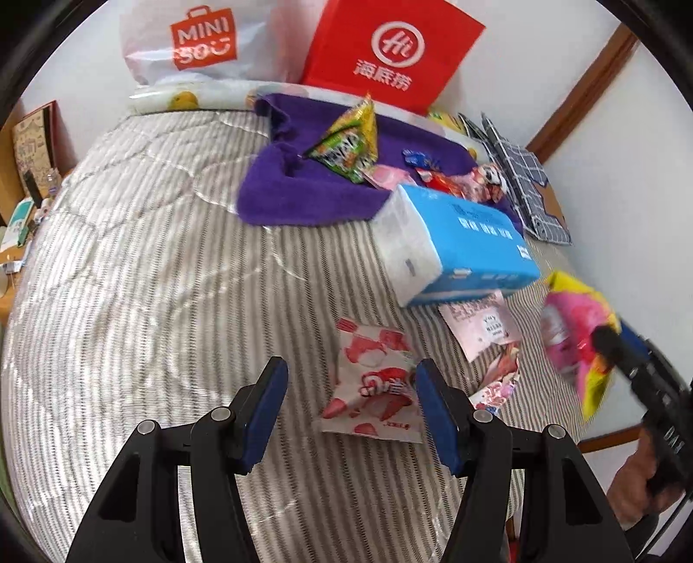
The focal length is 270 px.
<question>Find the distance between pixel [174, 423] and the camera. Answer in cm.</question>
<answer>The depth is 11.0 cm.</answer>
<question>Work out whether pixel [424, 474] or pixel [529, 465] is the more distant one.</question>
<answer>Probably pixel [424, 474].</answer>
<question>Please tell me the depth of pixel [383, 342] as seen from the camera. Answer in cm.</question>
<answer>Roughly 15.9 cm.</answer>
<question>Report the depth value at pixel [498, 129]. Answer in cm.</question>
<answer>Close to 54.7 cm.</answer>
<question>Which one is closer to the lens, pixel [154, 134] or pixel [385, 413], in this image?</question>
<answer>Pixel [385, 413] is closer.</answer>
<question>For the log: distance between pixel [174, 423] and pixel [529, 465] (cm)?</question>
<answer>Close to 16.3 cm.</answer>
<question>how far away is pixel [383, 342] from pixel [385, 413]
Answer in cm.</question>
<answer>Somewhere around 4.3 cm.</answer>
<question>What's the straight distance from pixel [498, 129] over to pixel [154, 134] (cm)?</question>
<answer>Around 76.7 cm, point to point.</answer>
